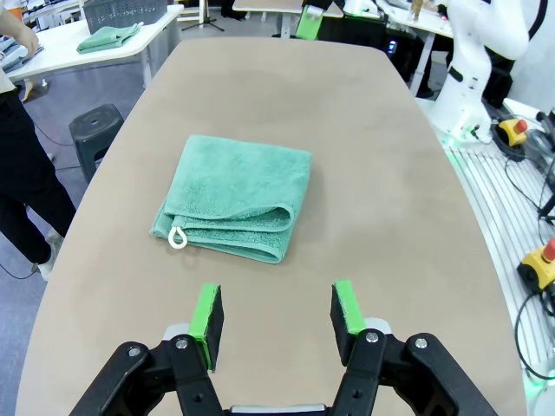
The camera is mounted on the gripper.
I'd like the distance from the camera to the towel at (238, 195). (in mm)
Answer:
396 mm.
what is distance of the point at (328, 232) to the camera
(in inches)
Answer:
15.5 in.
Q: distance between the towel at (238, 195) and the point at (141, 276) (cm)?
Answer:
15.6 cm.
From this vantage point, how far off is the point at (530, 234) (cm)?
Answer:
59.2 cm.
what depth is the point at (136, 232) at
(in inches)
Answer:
14.9 in.
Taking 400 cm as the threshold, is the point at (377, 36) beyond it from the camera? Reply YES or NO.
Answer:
NO.
